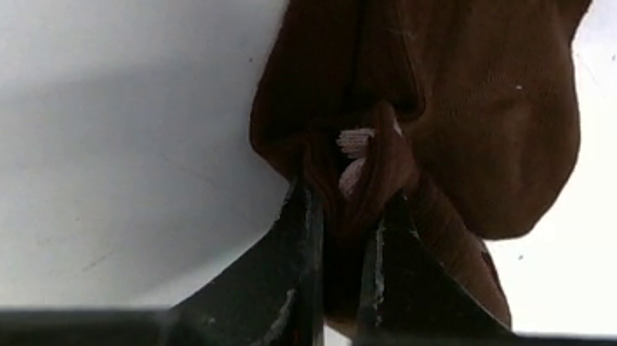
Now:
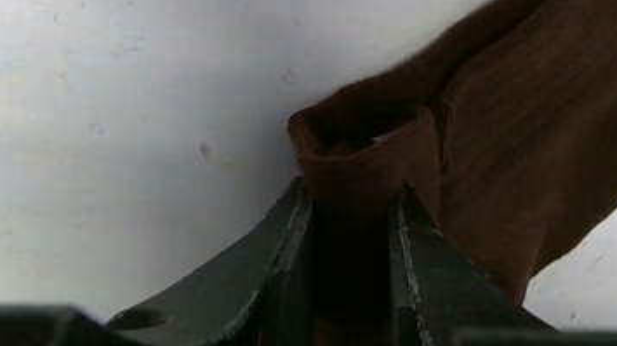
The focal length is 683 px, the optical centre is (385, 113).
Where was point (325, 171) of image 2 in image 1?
moved
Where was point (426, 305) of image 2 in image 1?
on the gripper
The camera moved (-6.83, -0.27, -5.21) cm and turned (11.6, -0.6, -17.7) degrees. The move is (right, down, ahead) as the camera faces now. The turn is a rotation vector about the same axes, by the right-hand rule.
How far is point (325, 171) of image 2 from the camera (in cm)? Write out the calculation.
Match in image 1: it moved, so can't triangulate
Depth ≈ 13.5 cm
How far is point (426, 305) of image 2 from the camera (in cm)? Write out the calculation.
Match in image 1: it moves with the camera, so can't triangulate
Depth ≈ 8.1 cm
